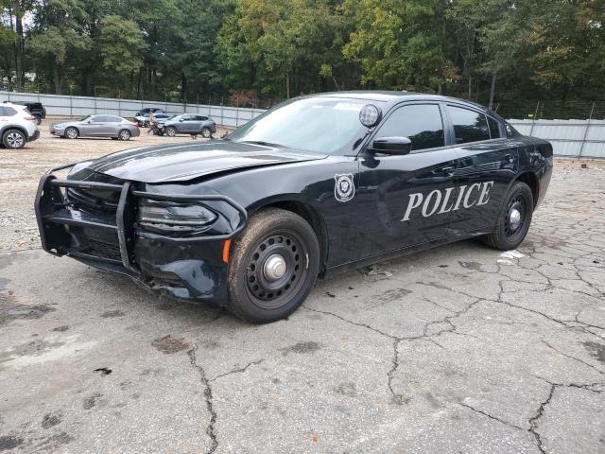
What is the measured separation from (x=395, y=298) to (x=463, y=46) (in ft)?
124

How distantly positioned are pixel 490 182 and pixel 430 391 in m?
2.88

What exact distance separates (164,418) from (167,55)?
194ft

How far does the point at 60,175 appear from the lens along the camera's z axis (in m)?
8.62

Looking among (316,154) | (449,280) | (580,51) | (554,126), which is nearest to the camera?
(316,154)

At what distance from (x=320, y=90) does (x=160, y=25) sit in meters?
19.4

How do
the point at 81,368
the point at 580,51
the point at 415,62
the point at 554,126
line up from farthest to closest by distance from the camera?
the point at 415,62 > the point at 580,51 > the point at 554,126 > the point at 81,368

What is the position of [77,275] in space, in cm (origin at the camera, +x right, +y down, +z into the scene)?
(-189, 41, 415)

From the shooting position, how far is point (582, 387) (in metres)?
2.76

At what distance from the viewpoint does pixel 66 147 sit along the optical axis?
1752cm

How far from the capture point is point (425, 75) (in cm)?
3684

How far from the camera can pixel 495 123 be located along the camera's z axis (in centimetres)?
528

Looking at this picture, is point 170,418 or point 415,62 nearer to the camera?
point 170,418

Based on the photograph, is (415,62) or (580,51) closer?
(580,51)

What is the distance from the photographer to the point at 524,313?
12.4ft

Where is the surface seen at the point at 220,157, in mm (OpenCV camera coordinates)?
(-564, -479, 3416)

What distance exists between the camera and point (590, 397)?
8.74 feet

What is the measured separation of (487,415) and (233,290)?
1572 mm

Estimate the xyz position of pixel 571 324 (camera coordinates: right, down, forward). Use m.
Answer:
(1.96, 0.71, 3.62)

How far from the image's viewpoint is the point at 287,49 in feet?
148

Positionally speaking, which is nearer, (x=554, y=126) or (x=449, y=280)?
(x=449, y=280)

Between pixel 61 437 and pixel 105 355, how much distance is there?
0.75m

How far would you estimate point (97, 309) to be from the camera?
11.5 feet
